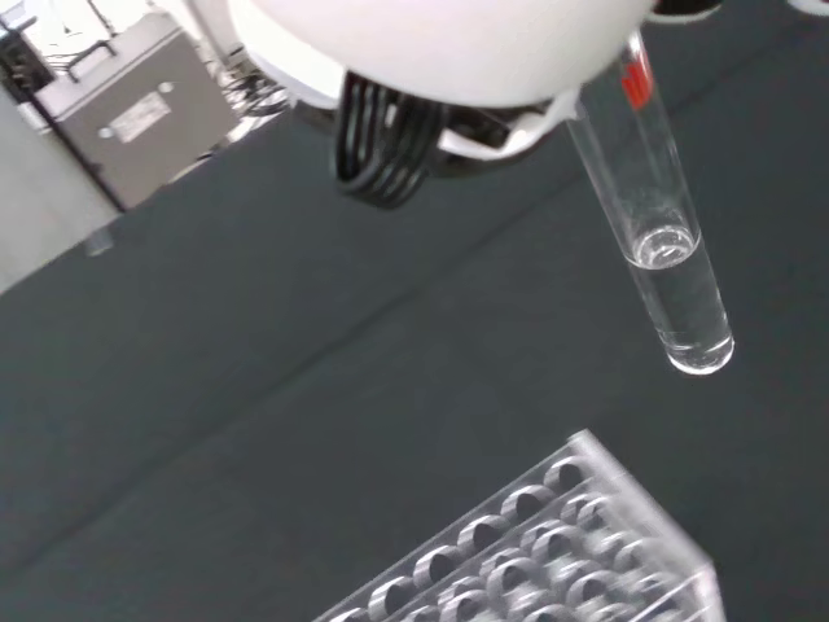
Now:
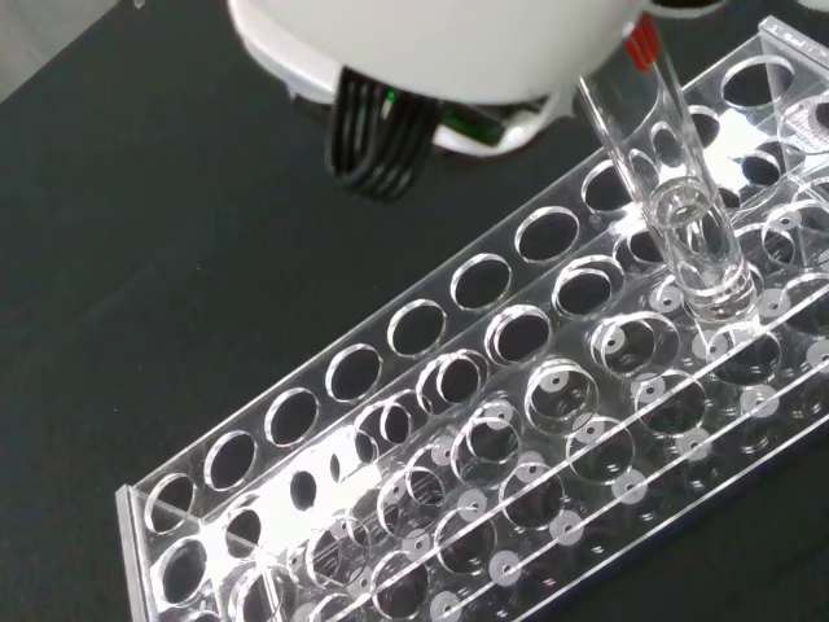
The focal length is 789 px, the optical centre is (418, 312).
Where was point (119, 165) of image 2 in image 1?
[78, 411]
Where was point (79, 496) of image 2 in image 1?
out of view
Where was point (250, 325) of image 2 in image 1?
[196, 583]
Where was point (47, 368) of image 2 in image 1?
[6, 605]
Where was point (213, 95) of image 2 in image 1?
[167, 357]
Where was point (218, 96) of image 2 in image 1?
[172, 359]
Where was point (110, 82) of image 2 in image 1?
[70, 327]
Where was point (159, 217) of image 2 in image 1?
[116, 468]
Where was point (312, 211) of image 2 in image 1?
[253, 481]
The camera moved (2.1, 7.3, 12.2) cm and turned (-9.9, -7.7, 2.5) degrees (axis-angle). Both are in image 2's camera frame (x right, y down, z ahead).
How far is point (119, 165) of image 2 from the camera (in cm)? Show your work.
In image 1: (78, 411)
Lens distortion: small
Corrected for the turn = (78, 411) rotated by (9.9, 7.7, -2.5) degrees = (201, 284)
Shift in y = 284 - 165 = 119 px
Pixels from centre = 284 - 312 = -28 px
Depth = (focal length · move down - pixels from centre · move ahead) / shift = (789 · 7.3 - (-28) · 12.2) / 119 = (5759.7 - (-341.6)) / 119 = 6101.3 / 119 = 51.3 cm
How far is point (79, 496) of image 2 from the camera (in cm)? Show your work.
In image 1: out of view, so can't triangulate
Depth by eye ≈ 37.5 cm
